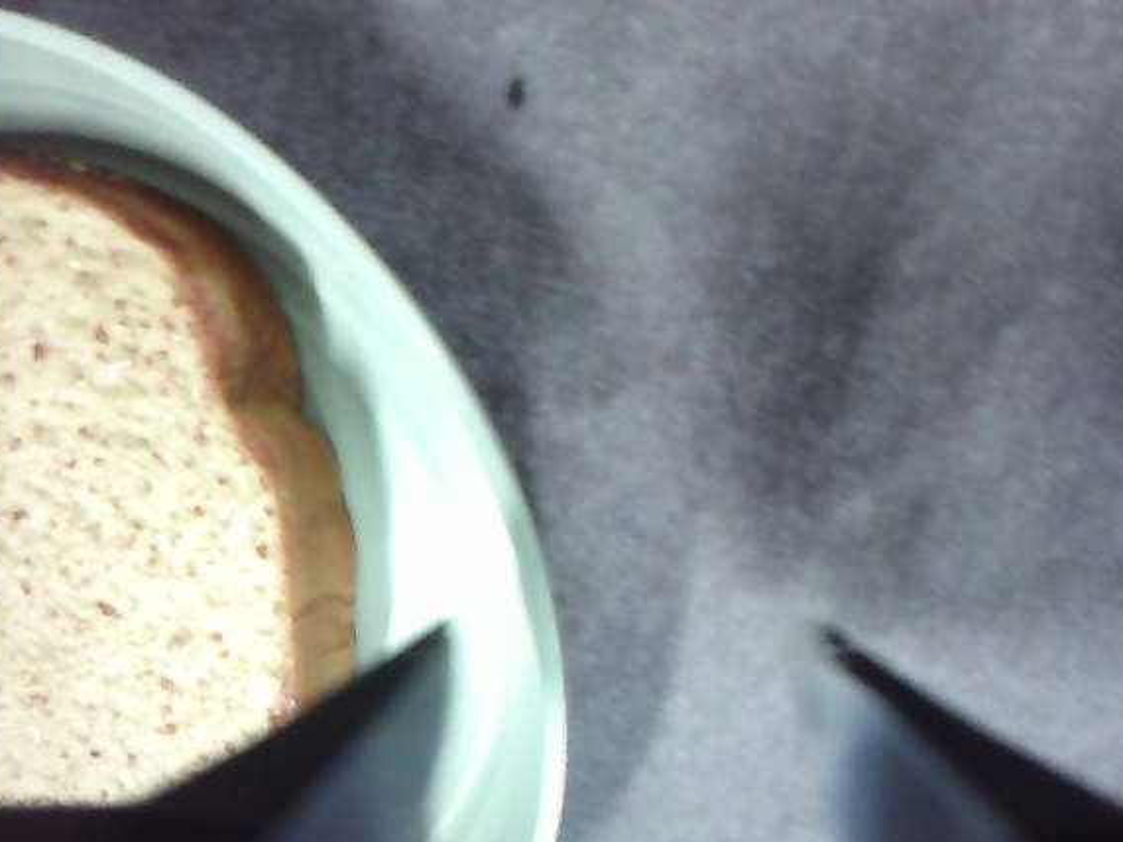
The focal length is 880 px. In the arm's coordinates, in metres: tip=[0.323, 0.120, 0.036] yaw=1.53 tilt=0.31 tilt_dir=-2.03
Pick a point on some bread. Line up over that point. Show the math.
Bread: at (124, 512)
Going straight down, the gripper lands at: (684, 604)
Gap right in the image ≈ -0.092 m
Gap up in the image ≈ 0.013 m
Image right, in the arm's axes = (cos(yaw), sin(yaw)) = (cos(1.53), sin(1.53)) = (0.041, 0.999)
Image up, in the arm's axes = (-sin(yaw), cos(yaw)) = (-0.999, 0.041)
Move = gap right × image right + gap up × image up = -0.092 × (0.041, 0.999) + 0.013 × (-0.999, 0.041) = (-0.017, -0.091) m
Target = tip + move = (0.323, 0.120) + (-0.017, -0.091) = (0.306, 0.029) m
Distance to move = √((-0.017)² + (-0.091)²) = 0.093 m
Lined up before moving (within 0.02 m)? 0.093 ≥ 0.02, so no
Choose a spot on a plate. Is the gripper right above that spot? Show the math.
Plate: at (478, 571)
Going straight down, the gripper lands at: (684, 604)
Gap right in the image ≈ -0.034 m
Gap up in the image ≈ 0.005 m
Image right, in the arm's axes = (cos(yaw), sin(yaw)) = (cos(1.53), sin(1.53)) = (0.041, 0.999)
Image up, in the arm's axes = (-sin(yaw), cos(yaw)) = (-0.999, 0.041)
Move = gap right × image right + gap up × image up = -0.034 × (0.041, 0.999) + 0.005 × (-0.999, 0.041) = (-0.006, -0.034) m
Target = tip + move = (0.323, 0.120) + (-0.006, -0.034) = (0.317, 0.086) m
Distance to move = √((-0.006)² + (-0.034)²) = 0.035 m
Lined up (within 0.02 m)? 0.035 ≥ 0.02, so no
